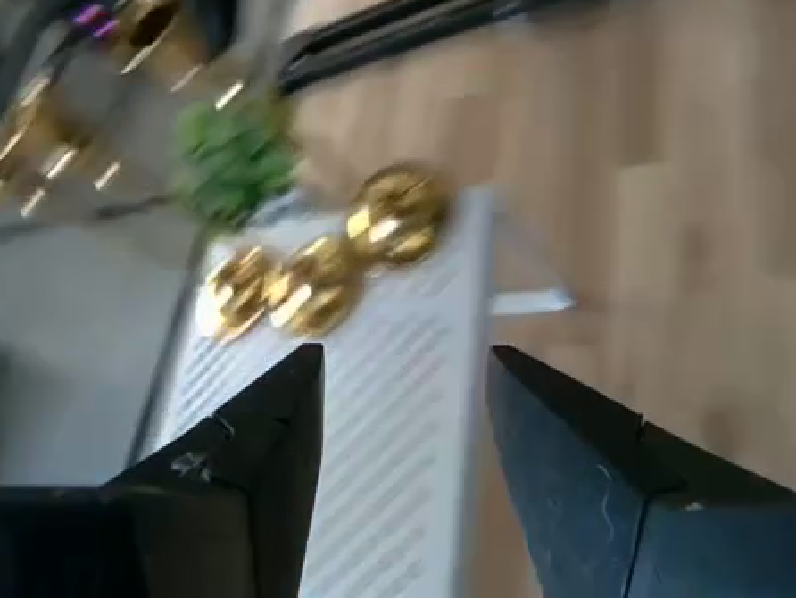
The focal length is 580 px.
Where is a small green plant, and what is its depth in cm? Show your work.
Pixel: (236, 150)
Edge pixels: (182, 166), (291, 166)
Apparent span = 291 - 182 = 109 px
Real span: about 10.4 cm
Depth = focal length * real span / apparent span = 580 * 10.4 / 109 = 55.3 cm
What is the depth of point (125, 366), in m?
2.332
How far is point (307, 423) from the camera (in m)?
0.087
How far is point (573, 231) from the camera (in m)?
0.448
